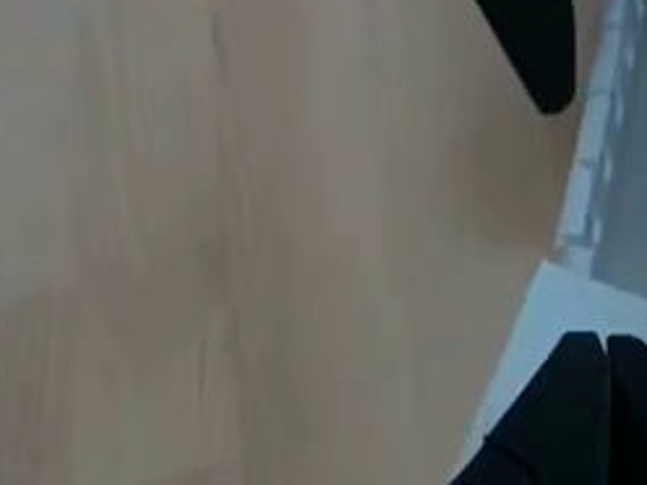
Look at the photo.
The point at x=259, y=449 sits 20 cm from the camera.
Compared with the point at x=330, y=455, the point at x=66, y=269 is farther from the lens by 5 cm.
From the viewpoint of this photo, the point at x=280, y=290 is 22 cm away.
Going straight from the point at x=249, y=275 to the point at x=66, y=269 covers 5 cm.
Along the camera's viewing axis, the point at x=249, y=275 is 22 cm out.
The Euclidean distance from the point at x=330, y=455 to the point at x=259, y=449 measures 2 cm.
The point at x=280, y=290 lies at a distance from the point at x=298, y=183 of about 3 cm.
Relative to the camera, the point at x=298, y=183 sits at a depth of 23 cm.
